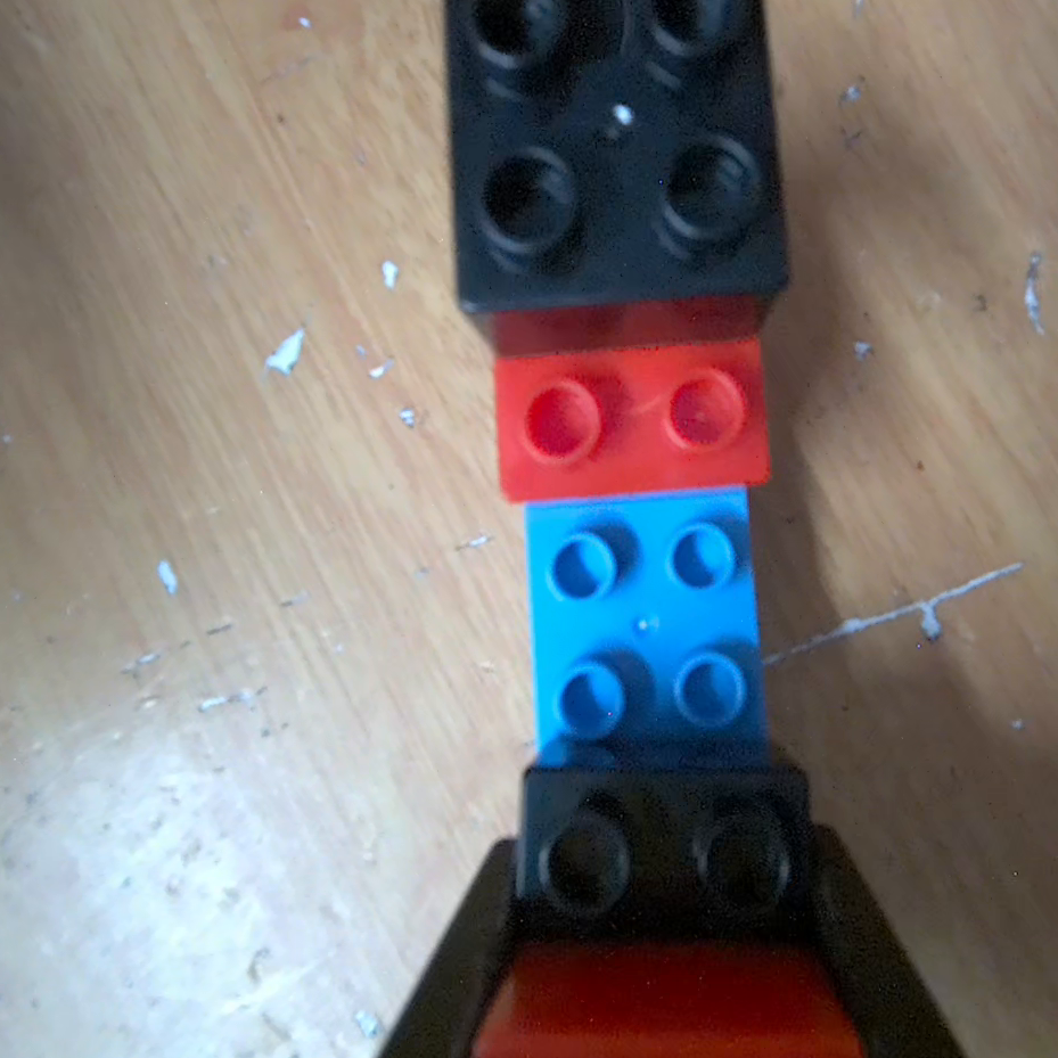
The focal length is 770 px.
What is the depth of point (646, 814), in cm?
7.5
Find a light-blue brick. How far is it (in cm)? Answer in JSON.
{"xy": [644, 626], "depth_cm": 8.9}
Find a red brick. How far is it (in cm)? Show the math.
Pixel: (666, 1042)
Edges: (476, 1035), (856, 1035)
Span in pixels = 856 − 476 = 380 px
True span ≈ 3.2 cm
Distance = focal length × true span ÷ span in pixels = 770 × 3.2 ÷ 380 = 6.5 cm
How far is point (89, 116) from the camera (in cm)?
13.3
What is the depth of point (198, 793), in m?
0.121
